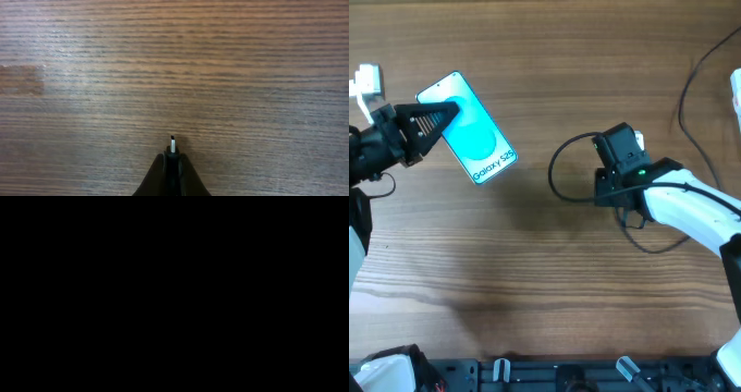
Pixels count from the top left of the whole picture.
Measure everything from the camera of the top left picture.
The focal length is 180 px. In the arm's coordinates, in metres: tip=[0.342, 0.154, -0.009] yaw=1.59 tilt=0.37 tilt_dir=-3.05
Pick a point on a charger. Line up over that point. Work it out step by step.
Charger: pixel (172, 146)
Spot straight below the gripper: (172, 158)
Offset right in the picture ≈ 0.000 m
Offset up in the picture ≈ 0.009 m
Picture right, in the arm's axes = (cos(yaw), sin(yaw)) = (cos(1.59), sin(1.59)) = (-0.019, 1.000)
Picture up, in the arm's axes = (-sin(yaw), cos(yaw)) = (-1.000, -0.019)
Move = offset right · picture right + offset up · picture up = 0.000 · (-0.019, 1.000) + 0.009 · (-1.000, -0.019) = (-0.009, 0.000) m
New position = tip + move = (0.342, 0.154) + (-0.009, 0.000) = (0.333, 0.154) m
Distance to move = √((-0.009)² + 0.000²) = 0.009 m
Lined up before the move (within 0.02 m)? 0.009 < 0.02, so yes
